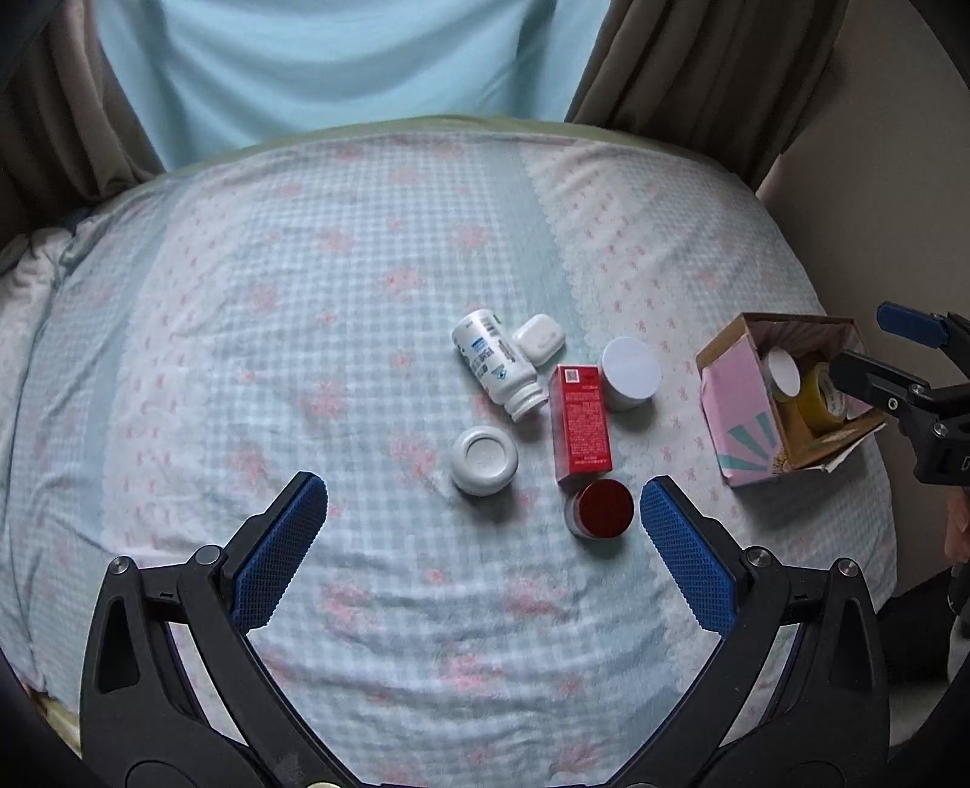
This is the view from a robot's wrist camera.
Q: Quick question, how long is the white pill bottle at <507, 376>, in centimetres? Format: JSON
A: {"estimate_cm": 11}
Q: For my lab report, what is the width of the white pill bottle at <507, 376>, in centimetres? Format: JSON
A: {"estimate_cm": 5}
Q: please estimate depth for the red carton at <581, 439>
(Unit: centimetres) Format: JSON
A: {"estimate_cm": 32}
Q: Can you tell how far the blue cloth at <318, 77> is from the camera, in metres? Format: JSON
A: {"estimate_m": 0.60}
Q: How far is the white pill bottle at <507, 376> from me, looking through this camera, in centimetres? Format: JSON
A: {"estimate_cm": 33}
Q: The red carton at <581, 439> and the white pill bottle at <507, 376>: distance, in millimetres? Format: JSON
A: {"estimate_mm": 86}
